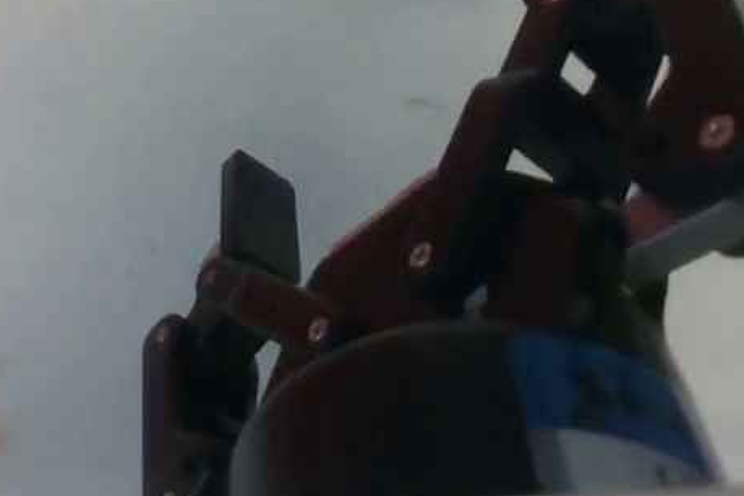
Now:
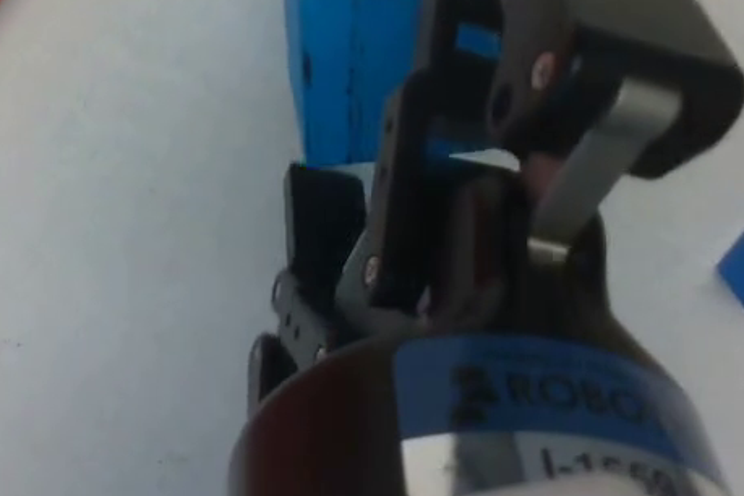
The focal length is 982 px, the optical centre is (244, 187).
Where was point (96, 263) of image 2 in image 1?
[143, 36]
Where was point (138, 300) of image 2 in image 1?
[167, 82]
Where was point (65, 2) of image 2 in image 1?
out of view
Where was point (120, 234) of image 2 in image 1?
[173, 13]
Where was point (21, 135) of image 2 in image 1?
out of view
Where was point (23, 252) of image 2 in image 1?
[85, 8]
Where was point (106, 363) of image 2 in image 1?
[119, 137]
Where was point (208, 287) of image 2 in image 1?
[229, 84]
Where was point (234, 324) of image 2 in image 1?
[240, 125]
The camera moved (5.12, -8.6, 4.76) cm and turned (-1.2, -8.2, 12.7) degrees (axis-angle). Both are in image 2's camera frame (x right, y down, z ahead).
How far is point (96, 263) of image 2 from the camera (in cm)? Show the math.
Same point in image 1: (143, 36)
Lens distortion: small
Without the rotation = (143, 36) rotated by (1.2, 8.2, -12.7) degrees = (250, 26)
Disparity in y = 26 - 263 = -237 px
Pixels from centre = 26 - 187 = -161 px
Depth = (focal length × move down - pixels from centre × move ahead) / disparity = (982 × (-8.6) - (-161) × 4.76) / (-237) = (-8445.2 - (-766.36)) / (-237) = -7678.84 / (-237) = 32.4 cm
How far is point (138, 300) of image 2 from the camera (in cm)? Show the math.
Same point in image 1: (167, 82)
Lens distortion: small
Without the rotation = (167, 82) rotated by (1.2, 8.2, -12.7) degrees = (283, 66)
Disparity in y = 66 - 300 = -234 px
Pixels from centre = 66 - 187 = -121 px
Depth = (focal length × move down - pixels from centre × move ahead) / disparity = (982 × (-8.6) - (-121) × 4.76) / (-234) = (-8445.2 - (-575.96)) / (-234) = -7869.24 / (-234) = 33.6 cm
